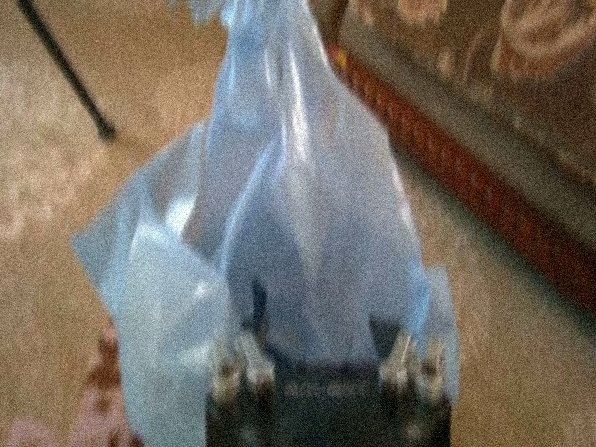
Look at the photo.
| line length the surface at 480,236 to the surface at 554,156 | 29 centimeters |
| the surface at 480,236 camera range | 80 centimeters |
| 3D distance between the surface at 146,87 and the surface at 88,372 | 57 centimeters |
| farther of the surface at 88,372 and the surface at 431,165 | the surface at 431,165 |
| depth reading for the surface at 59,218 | 51 centimeters |
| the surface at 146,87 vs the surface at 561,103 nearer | the surface at 561,103 |
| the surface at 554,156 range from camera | 54 centimeters |
